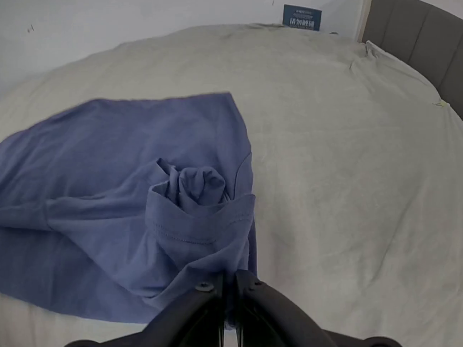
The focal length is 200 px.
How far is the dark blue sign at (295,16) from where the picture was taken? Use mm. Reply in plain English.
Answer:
The camera depth at the dark blue sign at (295,16) is 642 millimeters.
